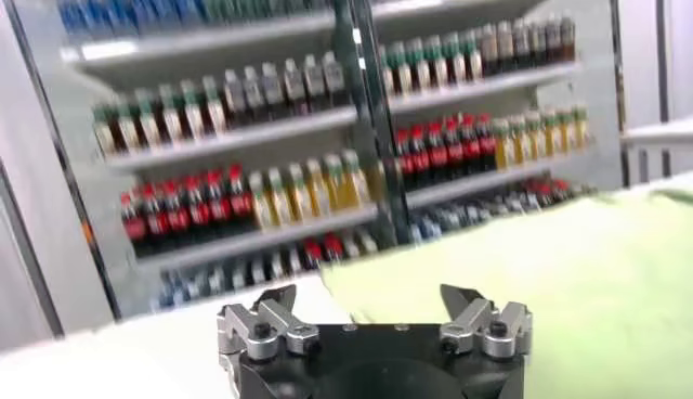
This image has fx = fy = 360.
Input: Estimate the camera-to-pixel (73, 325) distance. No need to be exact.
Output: ~1.5 m.
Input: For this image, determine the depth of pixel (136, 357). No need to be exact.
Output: ~0.3 m.
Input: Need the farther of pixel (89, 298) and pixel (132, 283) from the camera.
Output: Pixel (89, 298).
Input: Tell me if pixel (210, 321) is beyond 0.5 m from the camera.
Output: No.
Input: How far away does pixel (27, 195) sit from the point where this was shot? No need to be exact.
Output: ~1.5 m.
